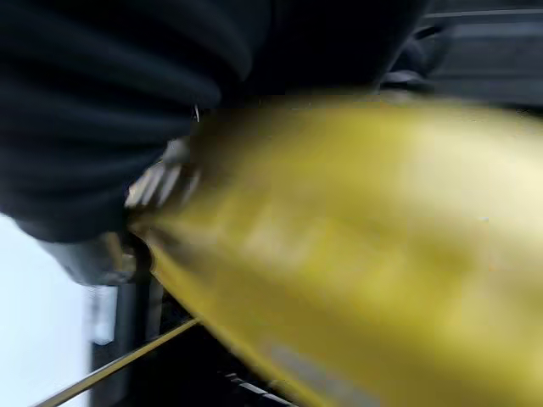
**Question:** how far away is the surface at (101, 277) from the camera in this shot
(Unit: inches) Just the number.
**Answer:** 3.4

**Question:** i need the depth for the surface at (322, 313)
(Unit: inches) Just the number.
**Answer:** 2.8

**Question:** Give me the range from the camera to the surface at (400, 152). (Unit: inches) Just the number.
**Answer:** 2.6

**Question:** What's the camera depth reading for the surface at (349, 94) in inches? Just the number.
**Answer:** 2.9

